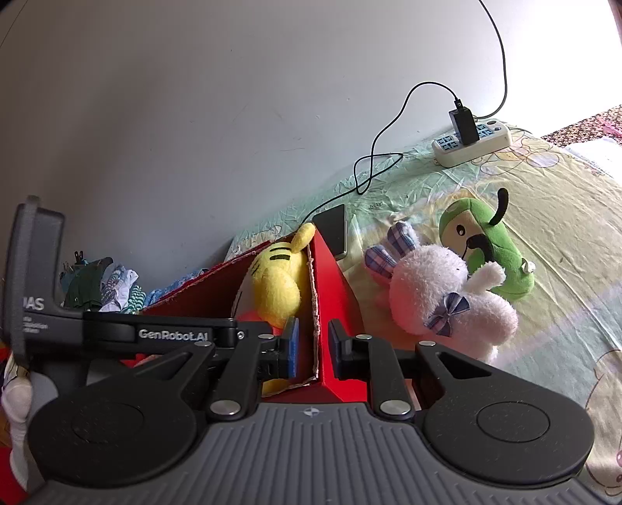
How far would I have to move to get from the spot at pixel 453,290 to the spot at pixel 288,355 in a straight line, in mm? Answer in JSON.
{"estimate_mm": 167}
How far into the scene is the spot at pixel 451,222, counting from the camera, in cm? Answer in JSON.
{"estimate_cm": 28.3}
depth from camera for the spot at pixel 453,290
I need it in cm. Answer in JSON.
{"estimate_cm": 21.3}
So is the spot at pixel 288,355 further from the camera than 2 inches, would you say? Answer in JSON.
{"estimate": true}
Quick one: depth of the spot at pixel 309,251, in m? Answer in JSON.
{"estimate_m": 0.255}
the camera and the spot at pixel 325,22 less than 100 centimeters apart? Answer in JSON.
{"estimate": true}
